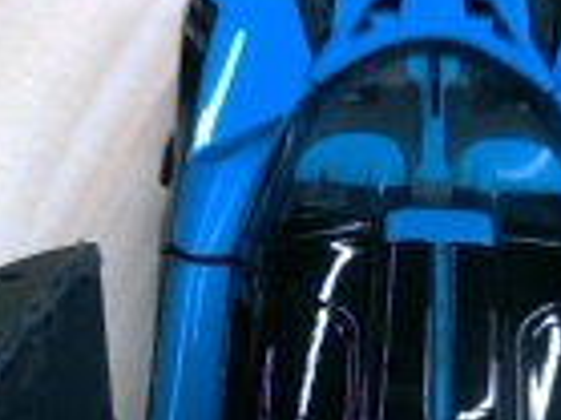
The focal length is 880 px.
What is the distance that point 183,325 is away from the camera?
101mm

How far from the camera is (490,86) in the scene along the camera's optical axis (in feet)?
0.36

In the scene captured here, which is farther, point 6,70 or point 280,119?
point 6,70

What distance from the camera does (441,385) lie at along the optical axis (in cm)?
8.5

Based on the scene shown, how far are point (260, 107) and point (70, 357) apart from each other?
0.04m

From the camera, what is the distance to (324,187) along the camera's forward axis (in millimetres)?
105

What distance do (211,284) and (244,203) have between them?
11mm

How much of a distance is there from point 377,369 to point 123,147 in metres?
0.07

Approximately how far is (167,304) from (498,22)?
0.06 meters

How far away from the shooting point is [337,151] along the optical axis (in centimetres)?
10.8

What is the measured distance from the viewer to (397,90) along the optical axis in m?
0.11

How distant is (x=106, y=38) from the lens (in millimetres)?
148

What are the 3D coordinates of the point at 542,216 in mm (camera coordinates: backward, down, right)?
(-98, 1, 30)

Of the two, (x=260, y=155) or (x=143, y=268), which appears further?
(x=143, y=268)

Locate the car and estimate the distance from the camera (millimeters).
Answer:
(433, 357), 87 millimeters

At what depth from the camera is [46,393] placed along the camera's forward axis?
0.08 m

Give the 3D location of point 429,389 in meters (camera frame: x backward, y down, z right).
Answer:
(-0.085, 0.018, 0.015)

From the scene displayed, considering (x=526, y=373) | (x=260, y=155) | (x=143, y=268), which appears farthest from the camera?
(x=143, y=268)
